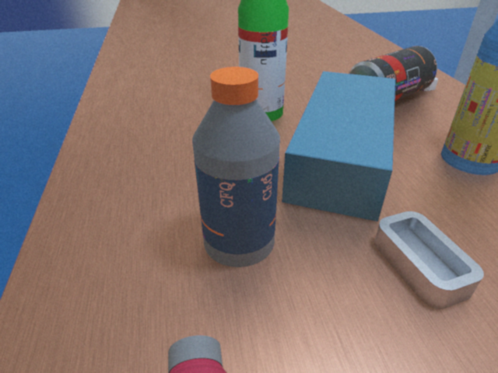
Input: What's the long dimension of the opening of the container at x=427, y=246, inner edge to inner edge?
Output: approx. 6.2 centimetres
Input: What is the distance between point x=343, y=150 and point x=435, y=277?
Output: approx. 12.5 centimetres
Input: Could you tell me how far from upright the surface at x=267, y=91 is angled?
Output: approx. 0°
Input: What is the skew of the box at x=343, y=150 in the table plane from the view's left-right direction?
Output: approx. 72°
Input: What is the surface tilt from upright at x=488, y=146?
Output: approx. 0°
